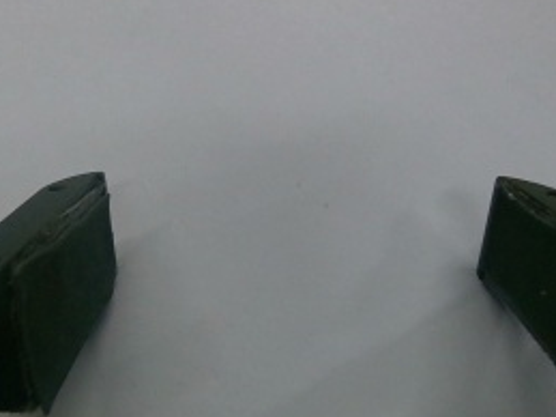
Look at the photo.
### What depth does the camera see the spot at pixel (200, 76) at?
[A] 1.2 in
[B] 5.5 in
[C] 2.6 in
B

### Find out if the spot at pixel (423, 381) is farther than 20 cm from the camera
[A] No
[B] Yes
A

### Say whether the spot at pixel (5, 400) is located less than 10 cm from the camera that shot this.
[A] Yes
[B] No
A

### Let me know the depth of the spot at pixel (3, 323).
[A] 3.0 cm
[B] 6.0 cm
B

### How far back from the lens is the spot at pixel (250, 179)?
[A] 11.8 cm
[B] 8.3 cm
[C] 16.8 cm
A

